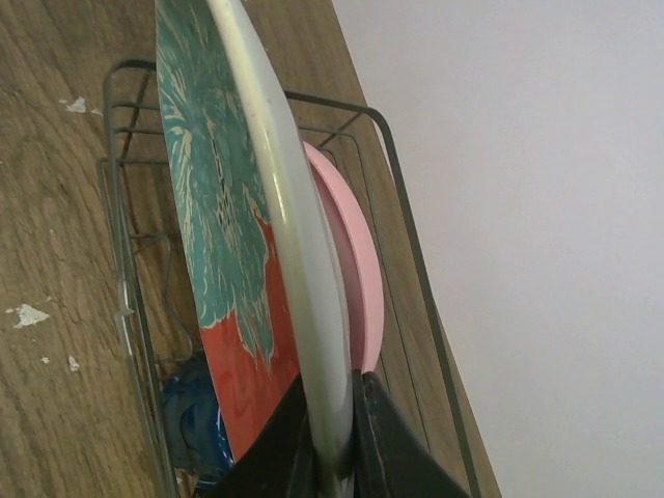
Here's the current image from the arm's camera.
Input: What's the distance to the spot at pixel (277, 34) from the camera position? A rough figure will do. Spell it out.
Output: forty-eight centimetres
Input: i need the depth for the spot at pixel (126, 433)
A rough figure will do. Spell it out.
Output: twenty-nine centimetres
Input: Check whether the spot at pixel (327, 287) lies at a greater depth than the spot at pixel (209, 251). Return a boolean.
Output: false
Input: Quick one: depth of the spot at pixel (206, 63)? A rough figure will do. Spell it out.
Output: fourteen centimetres
